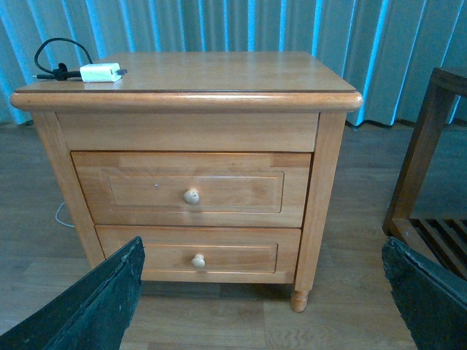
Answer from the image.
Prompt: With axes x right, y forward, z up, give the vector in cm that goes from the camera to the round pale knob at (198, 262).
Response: (-6.6, 53.9, -15.7)

